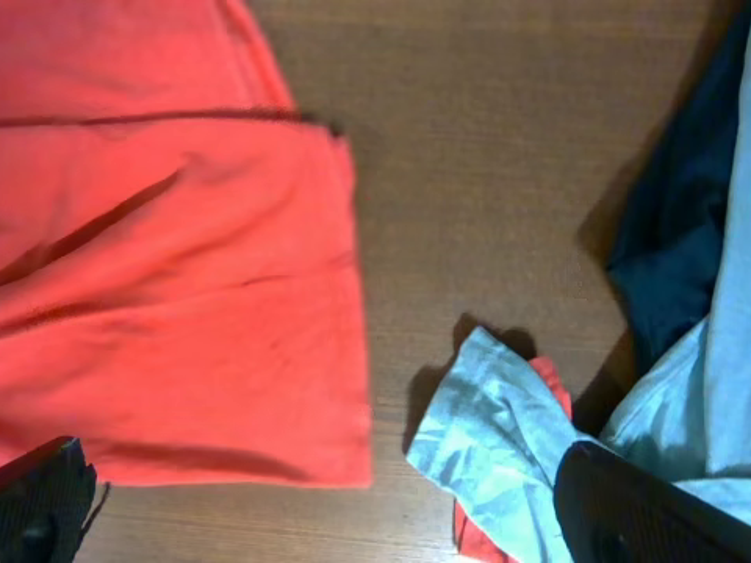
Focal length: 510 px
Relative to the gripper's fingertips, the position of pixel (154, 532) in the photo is lower.
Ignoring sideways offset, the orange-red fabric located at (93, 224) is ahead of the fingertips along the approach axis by 10 inches.
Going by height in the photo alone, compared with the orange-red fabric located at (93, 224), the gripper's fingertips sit lower.
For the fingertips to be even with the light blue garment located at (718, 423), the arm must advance 6 inches.
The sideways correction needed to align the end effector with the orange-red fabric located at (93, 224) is 6 inches left.
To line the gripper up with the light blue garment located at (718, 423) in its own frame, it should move 9 inches right and 5 inches down.
